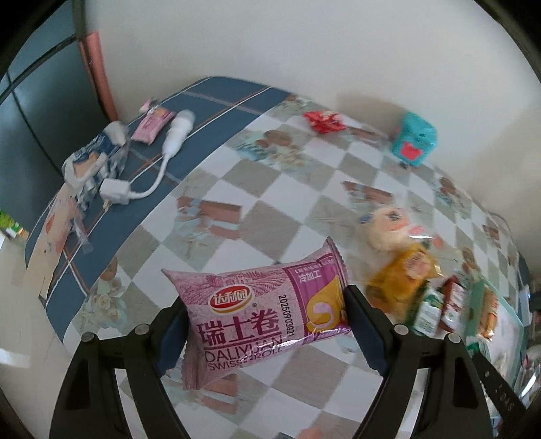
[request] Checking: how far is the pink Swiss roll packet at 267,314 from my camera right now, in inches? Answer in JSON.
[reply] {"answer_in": 3.4}
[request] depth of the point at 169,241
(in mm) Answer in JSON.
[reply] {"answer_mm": 237}
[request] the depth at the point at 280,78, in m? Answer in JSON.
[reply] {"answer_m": 0.421}
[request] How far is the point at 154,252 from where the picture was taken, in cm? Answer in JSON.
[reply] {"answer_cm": 22.9}
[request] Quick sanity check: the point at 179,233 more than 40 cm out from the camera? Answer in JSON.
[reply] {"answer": false}
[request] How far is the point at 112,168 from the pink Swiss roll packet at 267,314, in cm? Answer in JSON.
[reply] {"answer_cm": 32.5}
